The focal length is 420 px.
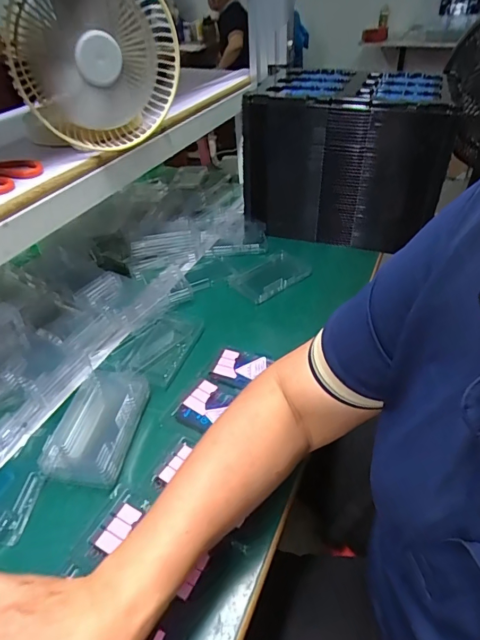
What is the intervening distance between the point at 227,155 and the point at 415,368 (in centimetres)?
88.5

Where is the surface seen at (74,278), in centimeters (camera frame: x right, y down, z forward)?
(-27.5, -6.9, 69.9)

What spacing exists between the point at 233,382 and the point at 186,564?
253 millimetres

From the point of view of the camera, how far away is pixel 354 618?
1.509 feet

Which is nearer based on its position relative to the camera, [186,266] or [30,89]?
[30,89]

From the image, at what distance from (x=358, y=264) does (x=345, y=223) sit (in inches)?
3.17

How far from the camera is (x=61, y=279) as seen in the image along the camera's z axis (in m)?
0.682

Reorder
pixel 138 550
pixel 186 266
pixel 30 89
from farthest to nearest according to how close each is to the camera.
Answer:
pixel 186 266
pixel 30 89
pixel 138 550

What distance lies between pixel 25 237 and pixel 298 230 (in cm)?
50.9

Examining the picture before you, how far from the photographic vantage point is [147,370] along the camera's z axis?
21.33 inches

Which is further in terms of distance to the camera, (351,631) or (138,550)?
(351,631)

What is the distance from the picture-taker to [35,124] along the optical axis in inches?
23.30

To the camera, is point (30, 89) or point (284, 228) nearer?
point (30, 89)

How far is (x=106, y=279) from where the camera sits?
2.115 ft

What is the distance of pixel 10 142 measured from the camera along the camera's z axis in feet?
1.942

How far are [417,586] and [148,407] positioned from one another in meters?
0.326

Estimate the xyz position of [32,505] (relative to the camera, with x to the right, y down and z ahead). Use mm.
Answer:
(-207, 185, 420)

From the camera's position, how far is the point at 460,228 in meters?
0.249

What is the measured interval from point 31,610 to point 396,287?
0.315 meters

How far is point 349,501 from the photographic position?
0.567 m

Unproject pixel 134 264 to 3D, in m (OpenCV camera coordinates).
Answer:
(-0.182, -0.096, 0.725)

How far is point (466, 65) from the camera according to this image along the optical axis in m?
0.819

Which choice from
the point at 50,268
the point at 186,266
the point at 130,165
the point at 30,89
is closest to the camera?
the point at 30,89
